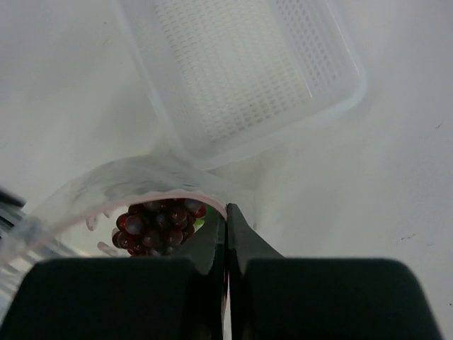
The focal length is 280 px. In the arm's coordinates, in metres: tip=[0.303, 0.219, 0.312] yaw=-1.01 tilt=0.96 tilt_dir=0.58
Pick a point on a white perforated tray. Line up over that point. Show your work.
White perforated tray: pixel (241, 74)
Going straight down, the gripper lands at: (233, 202)
Offset right in the picture ~ 0.014 m
Offset up in the picture ~ 0.207 m
Picture right, in the arm's axes = (cos(yaw), sin(yaw)) = (cos(-1.01), sin(-1.01)) = (0.532, -0.847)
Picture up, in the arm's axes = (-sin(yaw), cos(yaw)) = (0.847, 0.532)
Move = offset right * picture right + offset up * picture up = 0.014 * (0.532, -0.847) + 0.207 * (0.847, 0.532) = (0.183, 0.098) m
New position = tip + move = (0.303, 0.219) + (0.183, 0.098) = (0.486, 0.317) m
Distance to move = sqrt(0.183**2 + 0.098**2) = 0.208 m
Lined up before moving (within 0.02 m)? 0.208 >= 0.02, so no
